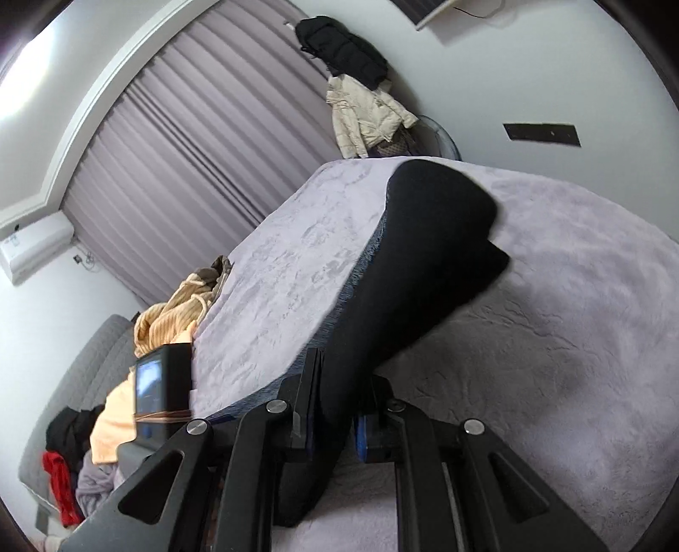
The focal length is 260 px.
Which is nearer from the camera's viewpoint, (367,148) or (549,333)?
(549,333)

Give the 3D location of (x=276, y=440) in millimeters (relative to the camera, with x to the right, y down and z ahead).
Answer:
(-17, 45, 69)

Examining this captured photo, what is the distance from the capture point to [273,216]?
1318mm

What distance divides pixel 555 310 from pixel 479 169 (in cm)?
26.7

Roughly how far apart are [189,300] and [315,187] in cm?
72.3

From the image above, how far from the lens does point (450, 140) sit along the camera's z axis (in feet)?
4.300

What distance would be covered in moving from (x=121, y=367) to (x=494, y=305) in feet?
6.581

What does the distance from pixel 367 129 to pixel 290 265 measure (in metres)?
1.451

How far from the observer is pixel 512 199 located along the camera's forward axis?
22.1 cm

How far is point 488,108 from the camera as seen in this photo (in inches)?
33.20

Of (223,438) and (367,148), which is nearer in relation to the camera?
(223,438)

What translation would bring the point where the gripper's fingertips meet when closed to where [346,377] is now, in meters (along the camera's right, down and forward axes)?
(0.003, -0.007, -0.043)

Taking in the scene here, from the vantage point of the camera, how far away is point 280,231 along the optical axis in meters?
0.907

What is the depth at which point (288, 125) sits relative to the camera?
5.131ft

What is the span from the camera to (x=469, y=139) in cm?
115.5

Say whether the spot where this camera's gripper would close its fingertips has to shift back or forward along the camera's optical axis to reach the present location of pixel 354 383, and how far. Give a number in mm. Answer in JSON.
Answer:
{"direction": "back", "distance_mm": 44}

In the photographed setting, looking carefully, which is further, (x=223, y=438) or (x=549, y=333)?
(x=549, y=333)

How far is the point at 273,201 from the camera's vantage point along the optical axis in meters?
1.815

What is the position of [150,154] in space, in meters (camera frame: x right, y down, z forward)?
(-1.398, -1.054, 1.456)

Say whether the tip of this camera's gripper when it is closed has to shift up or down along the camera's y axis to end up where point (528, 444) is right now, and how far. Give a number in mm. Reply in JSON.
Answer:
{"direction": "down", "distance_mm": 45}

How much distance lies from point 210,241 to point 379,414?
2.095 m

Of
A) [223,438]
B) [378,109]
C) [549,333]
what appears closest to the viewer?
[223,438]

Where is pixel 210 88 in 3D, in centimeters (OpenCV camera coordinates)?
(-87.9, -146.3, 131.4)

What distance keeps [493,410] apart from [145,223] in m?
2.372

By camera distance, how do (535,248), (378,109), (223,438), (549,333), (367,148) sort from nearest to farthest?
1. (223,438)
2. (549,333)
3. (535,248)
4. (378,109)
5. (367,148)

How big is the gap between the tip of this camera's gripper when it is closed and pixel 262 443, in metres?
0.071

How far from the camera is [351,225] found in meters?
0.466
